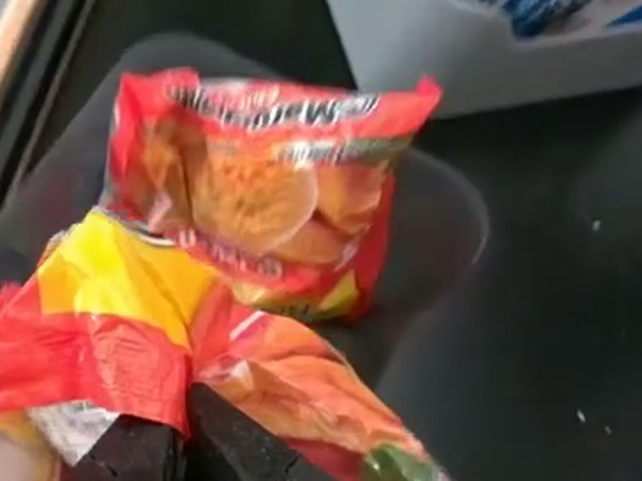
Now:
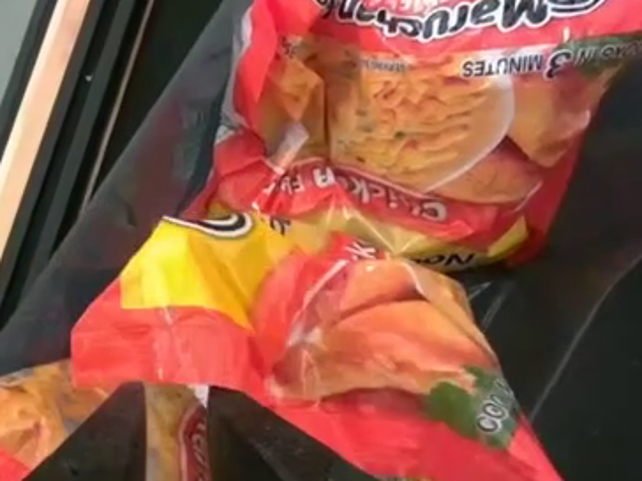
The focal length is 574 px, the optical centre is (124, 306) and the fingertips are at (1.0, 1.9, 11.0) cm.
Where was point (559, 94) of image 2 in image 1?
[349, 178]
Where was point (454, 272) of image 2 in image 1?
[302, 324]
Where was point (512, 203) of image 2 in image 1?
[331, 264]
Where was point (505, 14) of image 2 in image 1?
[306, 116]
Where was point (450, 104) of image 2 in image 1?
[272, 181]
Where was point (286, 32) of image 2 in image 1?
[145, 118]
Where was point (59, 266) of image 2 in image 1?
out of view
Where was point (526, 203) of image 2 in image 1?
[344, 265]
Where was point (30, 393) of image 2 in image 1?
out of view
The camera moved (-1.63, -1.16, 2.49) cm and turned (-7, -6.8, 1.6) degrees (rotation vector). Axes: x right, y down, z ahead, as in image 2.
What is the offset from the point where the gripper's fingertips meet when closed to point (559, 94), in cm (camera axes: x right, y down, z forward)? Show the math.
Same point in image 1: (349, 178)
Lens distortion: small
With the camera's turn undone = (349, 178) rotated by (7, 6.8, -1.6) degrees = (437, 84)
Disparity in x = 437 − 559 = -122 px
Pixels from centre = 437 − 124 = 313 px
Depth = (focal length × move right − pixels from centre × move ahead) ÷ disparity = (574 × (-1.63) − 313 × 2.49) ÷ (-122) = (-935.62 − 779.37) ÷ (-122) = -1714.99 ÷ (-122) = 14.1 cm
Right of the camera ≈ 10.9 cm
Down from the camera ≈ -5.3 cm
Offset = (right, down, depth) − fingertips = (10.9, -5.3, 14.1) − (1.0, 1.9, 11.0) = (9.9, -7.2, 3.1) cm
If I closed now, would that point be between the fingertips? no
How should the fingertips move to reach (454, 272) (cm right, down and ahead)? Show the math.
Same point in image 1: (302, 324)
Lens distortion: small
With the camera's turn undone = (302, 324) rotated by (7, 6.8, -1.6) degrees = (380, 247)
Disparity in x = 380 − 454 = -74 px
Pixels from centre = 380 − 124 = 256 px
Depth = (focal length × move right − pixels from centre × move ahead) ÷ disparity = (574 × (-1.63) − 256 × 2.49) ÷ (-74) = (-935.62 − 637.44) ÷ (-74) = -1573.06 ÷ (-74) = 21.3 cm
Right of the camera = (x − centre x) × depth ÷ focal length = (454 − 124) × 21.3 ÷ 574 = 12.2 cm
Down from the camera = (y − centre y) × depth ÷ focal length = (272 − 306) × 21.3 ÷ 574 = -1.3 cm
Offset = (right, down, depth) − fingertips = (12.2, -1.3, 21.3) − (1.0, 1.9, 11.0) = (11.2, -3.2, 10.3) cm
If I closed now, would that point be between the fingertips? no
